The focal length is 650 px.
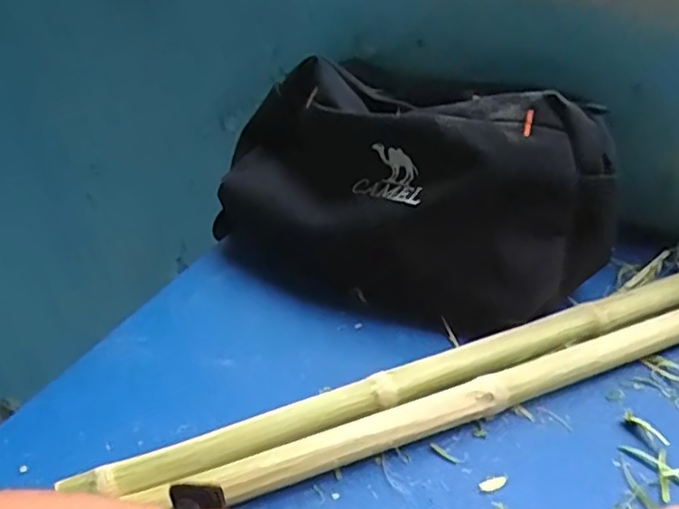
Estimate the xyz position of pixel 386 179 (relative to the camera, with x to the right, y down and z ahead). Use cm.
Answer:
(3.1, -5.0, 43.5)

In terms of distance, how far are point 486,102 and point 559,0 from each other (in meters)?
0.123

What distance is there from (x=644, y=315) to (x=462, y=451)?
0.153m

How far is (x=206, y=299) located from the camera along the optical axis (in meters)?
0.452

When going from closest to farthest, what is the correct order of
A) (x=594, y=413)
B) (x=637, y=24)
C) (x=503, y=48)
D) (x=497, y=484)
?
(x=497, y=484), (x=594, y=413), (x=637, y=24), (x=503, y=48)

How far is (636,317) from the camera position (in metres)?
0.405

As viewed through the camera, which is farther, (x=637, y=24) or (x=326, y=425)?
(x=637, y=24)

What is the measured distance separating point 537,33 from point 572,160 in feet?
0.502

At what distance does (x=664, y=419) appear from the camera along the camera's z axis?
1.174 ft

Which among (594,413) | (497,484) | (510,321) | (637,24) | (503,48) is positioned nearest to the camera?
(497,484)

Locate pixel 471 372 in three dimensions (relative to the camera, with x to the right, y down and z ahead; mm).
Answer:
(75, 67, 370)

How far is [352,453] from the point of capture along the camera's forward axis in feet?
1.091

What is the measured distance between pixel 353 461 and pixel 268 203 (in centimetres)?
22.6

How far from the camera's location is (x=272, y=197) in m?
0.499

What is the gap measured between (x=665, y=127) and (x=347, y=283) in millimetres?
256

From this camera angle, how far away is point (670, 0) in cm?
42.5

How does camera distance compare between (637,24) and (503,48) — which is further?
(503,48)

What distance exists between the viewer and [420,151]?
40.9 centimetres

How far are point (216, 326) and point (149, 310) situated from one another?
5.1cm

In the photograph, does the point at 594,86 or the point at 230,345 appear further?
the point at 594,86

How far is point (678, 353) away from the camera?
39.5 cm

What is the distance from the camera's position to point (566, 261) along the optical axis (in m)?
0.399

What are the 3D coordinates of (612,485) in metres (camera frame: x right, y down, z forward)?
(0.136, 0.115, 0.325)
